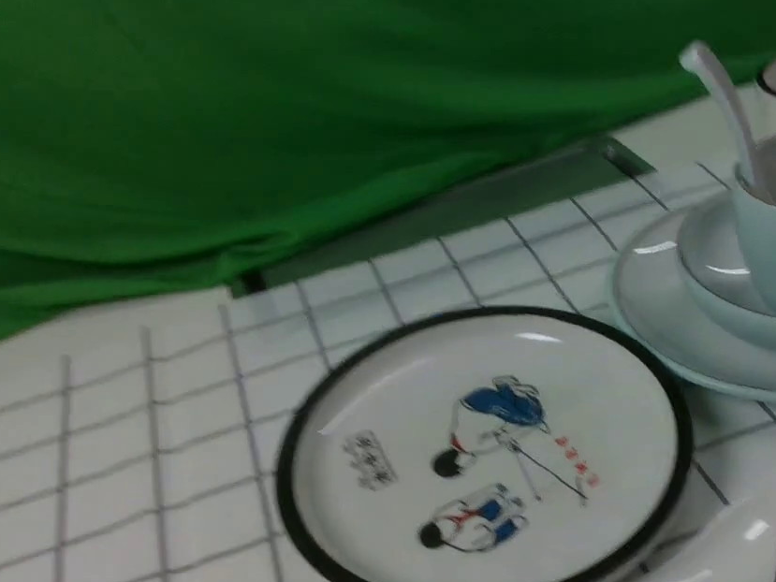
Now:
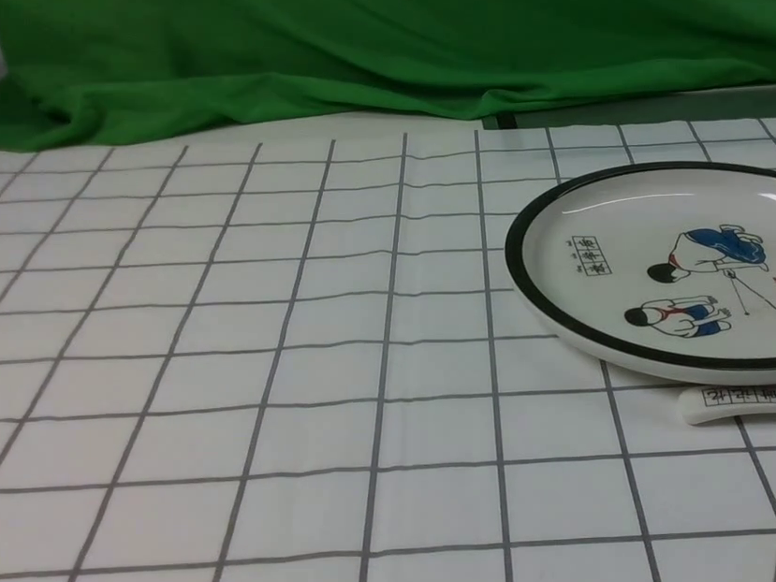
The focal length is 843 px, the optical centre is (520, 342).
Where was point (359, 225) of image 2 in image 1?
[115, 477]
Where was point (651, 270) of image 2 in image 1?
[435, 463]
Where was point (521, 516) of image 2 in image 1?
out of view
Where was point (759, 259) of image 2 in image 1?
[538, 418]
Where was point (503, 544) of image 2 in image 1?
out of view
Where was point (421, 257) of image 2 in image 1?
[191, 508]
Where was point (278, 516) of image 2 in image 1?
out of view
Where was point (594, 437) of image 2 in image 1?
out of view
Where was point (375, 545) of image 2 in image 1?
out of view
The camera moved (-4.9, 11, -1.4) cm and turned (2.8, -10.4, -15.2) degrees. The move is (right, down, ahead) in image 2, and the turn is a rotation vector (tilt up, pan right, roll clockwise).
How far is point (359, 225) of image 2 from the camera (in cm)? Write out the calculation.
In image 1: (115, 477)
Lens distortion: small
Corrected for the turn = (115, 477) rotated by (-2.8, 10.4, 15.2) degrees = (262, 423)
Parallax in y = 423 − 225 = 198 px
Pixels from centre = 423 − 342 = 81 px
Depth = (focal length × move down − pixels from centre × move ahead) ÷ parallax = (843 × 11 − 81 × (-1.4)) ÷ 198 = (9273 − (-113.4)) ÷ 198 = 9386.4 ÷ 198 = 47.4 cm
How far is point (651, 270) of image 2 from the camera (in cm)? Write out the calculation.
In image 1: (435, 463)
Lens distortion: small
Corrected for the turn = (435, 463) rotated by (-2.8, 10.4, 15.2) degrees = (552, 498)
Parallax in y = 498 − 270 = 228 px
Pixels from centre = 498 − 342 = 156 px
Depth = (focal length × move down − pixels from centre × move ahead) ÷ parallax = (843 × 11 − 156 × (-1.4)) ÷ 228 = (9273 − (-218.4)) ÷ 228 = 9491.4 ÷ 228 = 41.6 cm
